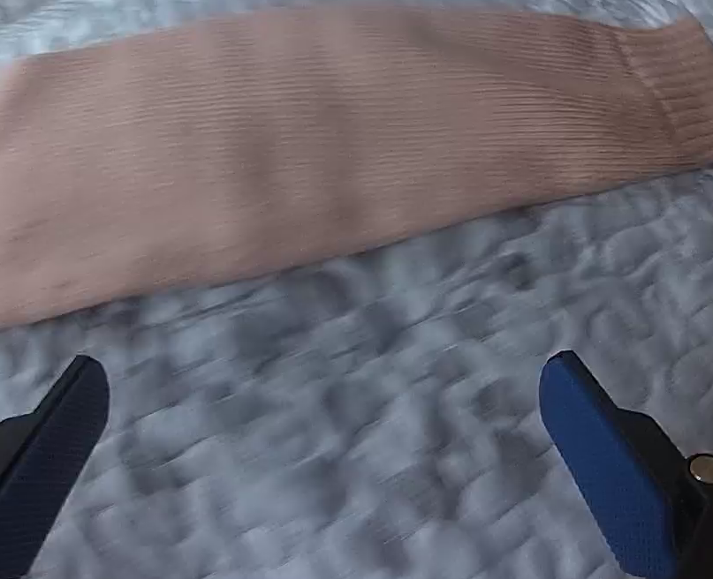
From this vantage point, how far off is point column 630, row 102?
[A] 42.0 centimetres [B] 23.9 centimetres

B

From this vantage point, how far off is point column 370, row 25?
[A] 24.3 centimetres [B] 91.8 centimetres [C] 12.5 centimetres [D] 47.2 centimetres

A

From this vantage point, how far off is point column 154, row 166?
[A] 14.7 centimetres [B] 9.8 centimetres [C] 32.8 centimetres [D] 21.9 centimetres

D

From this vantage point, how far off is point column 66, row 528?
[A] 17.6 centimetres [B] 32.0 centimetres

A

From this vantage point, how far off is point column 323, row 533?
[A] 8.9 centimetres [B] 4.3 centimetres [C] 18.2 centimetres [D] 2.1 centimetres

C

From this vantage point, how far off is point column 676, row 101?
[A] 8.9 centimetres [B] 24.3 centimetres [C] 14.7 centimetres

B

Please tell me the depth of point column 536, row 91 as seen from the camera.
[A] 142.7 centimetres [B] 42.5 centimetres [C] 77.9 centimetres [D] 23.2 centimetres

D

